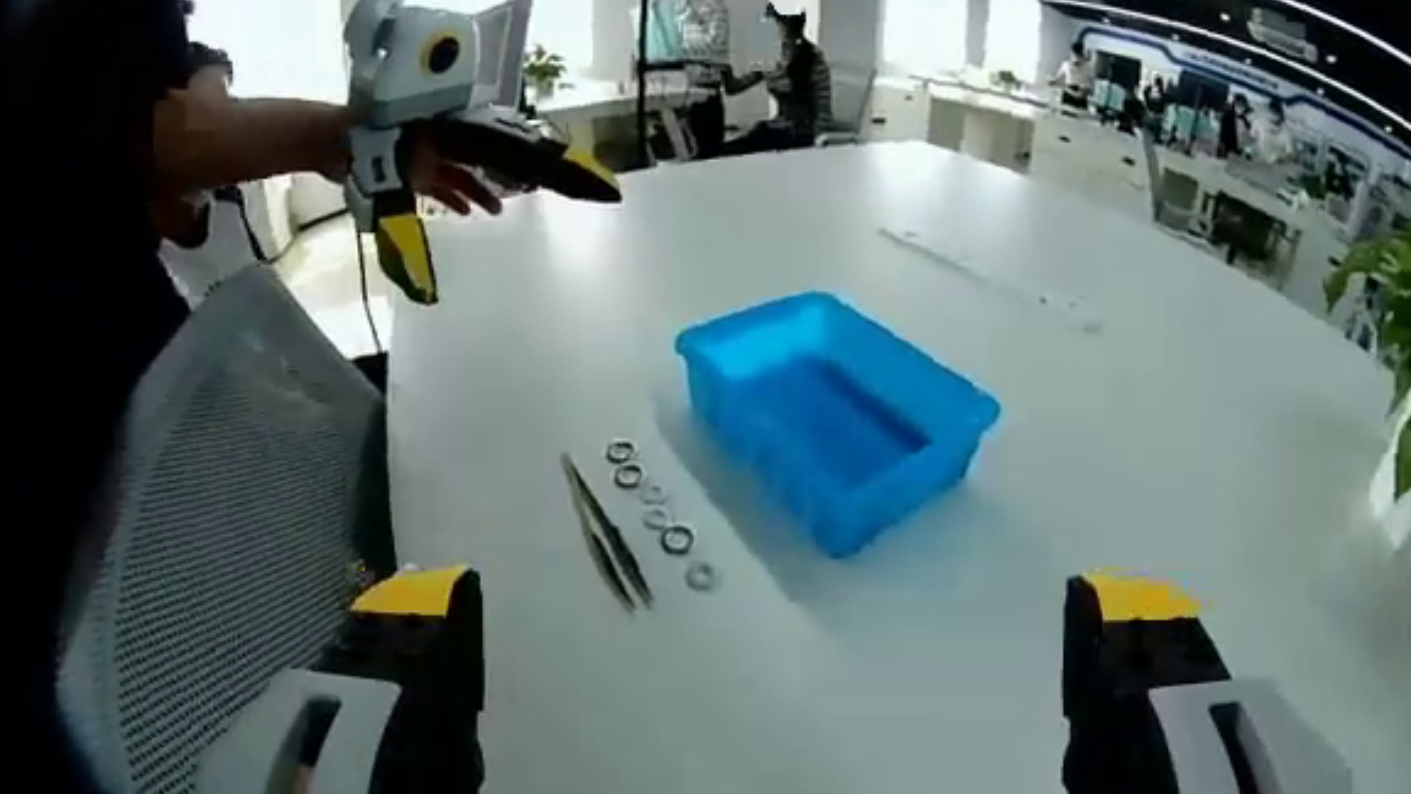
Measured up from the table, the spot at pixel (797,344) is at eighteen millimetres.
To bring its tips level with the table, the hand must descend one hundred two millimetres.
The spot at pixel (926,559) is zero millimetres above the table.
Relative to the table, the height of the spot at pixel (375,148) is one hundred ninety-four millimetres.
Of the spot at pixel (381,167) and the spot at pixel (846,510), the spot at pixel (846,510) is lower.
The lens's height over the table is two hundred twenty-one millimetres.
